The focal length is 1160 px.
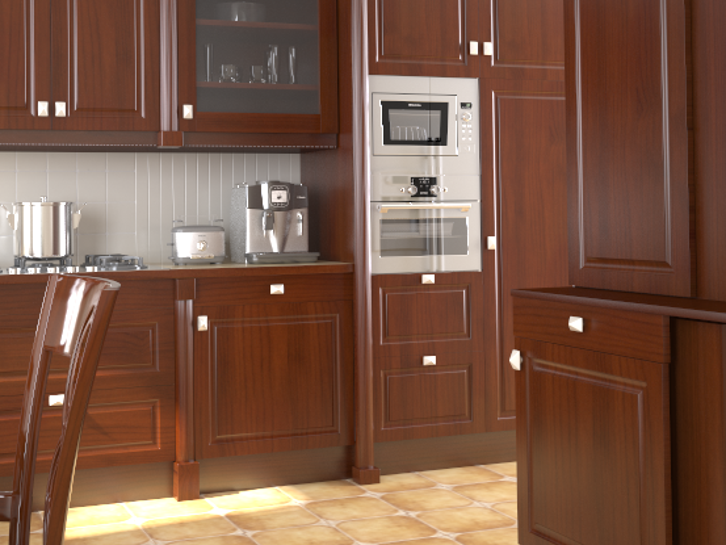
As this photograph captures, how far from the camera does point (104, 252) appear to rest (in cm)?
460

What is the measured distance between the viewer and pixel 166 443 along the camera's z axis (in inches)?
163

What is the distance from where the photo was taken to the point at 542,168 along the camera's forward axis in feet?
15.4

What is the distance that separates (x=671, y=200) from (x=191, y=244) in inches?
84.2

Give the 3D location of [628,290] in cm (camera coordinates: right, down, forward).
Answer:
(66, 4, 290)

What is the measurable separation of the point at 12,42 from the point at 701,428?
8.79ft

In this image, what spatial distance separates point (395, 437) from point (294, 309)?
646mm

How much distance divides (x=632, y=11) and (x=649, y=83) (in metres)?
0.20

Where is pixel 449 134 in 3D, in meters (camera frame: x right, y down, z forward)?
(0.34, -0.54, 4.54)

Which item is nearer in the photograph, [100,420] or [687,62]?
[687,62]

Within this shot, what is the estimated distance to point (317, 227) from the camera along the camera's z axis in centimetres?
474

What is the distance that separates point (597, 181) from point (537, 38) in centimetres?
182

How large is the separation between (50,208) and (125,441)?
869mm

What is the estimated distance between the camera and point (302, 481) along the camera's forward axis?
4.37 m

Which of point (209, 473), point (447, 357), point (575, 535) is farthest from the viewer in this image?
point (447, 357)

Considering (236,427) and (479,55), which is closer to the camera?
(236,427)

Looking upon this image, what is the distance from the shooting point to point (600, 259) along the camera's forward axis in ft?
9.88

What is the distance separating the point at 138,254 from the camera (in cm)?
465

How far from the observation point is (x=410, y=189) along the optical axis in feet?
14.6

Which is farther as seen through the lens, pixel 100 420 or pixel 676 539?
pixel 100 420

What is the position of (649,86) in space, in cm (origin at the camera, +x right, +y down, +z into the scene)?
(69, -45, 278)

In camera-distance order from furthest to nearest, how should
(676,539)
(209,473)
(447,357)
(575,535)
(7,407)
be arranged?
1. (447,357)
2. (209,473)
3. (7,407)
4. (575,535)
5. (676,539)

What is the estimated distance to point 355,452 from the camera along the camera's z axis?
4.44m
